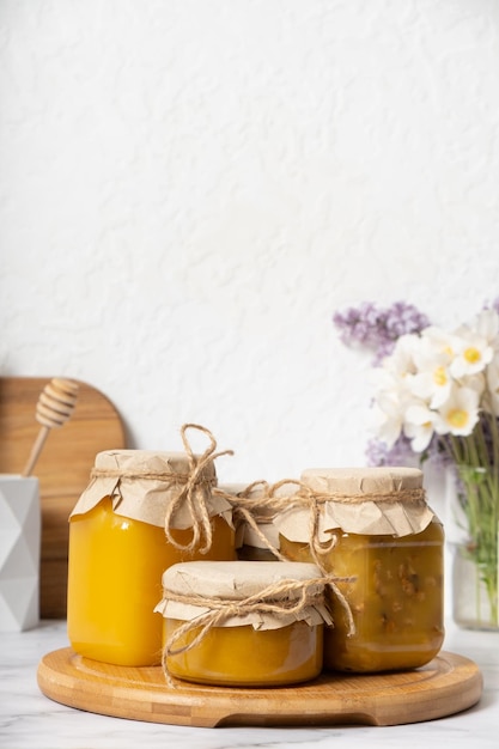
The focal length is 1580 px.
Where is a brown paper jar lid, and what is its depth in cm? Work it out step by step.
Location: (239, 590)
Edges: (163, 589), (322, 592)
Size in pixels = √((322 - 163)² + (592 - 589)²) = 159 px
Real size ≈ 9.1 cm
Distance = focal length · real size / size in pixels = 1580 · 9.1 / 159 = 90.4 cm
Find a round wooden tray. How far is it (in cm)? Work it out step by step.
Location: (263, 705)
Edges: (41, 687), (479, 698)
Size in pixels = √((479 - 41)² + (698 - 687)²) = 438 px
Real size ≈ 25.3 cm
Distance = focal length · real size / size in pixels = 1580 · 25.3 / 438 = 91.3 cm
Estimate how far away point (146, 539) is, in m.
0.968
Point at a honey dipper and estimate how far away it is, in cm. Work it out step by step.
Location: (52, 413)
Edges: (24, 475), (67, 379)
Size in pixels = √((67 - 24)² + (475 - 379)²) = 105 px
Real size ≈ 8.0 cm
Distance = focal length · real size / size in pixels = 1580 · 8.0 / 105 = 120.4 cm
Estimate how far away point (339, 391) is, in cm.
131.0
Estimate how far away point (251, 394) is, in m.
1.310
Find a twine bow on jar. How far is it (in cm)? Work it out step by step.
Location: (195, 493)
Edges: (189, 550), (201, 426)
Size in pixels = √((201 - 189)² + (550 - 426)²) = 125 px
Real size ≈ 7.7 cm
Distance = focal length · real size / size in pixels = 1580 · 7.7 / 125 = 97.3 cm
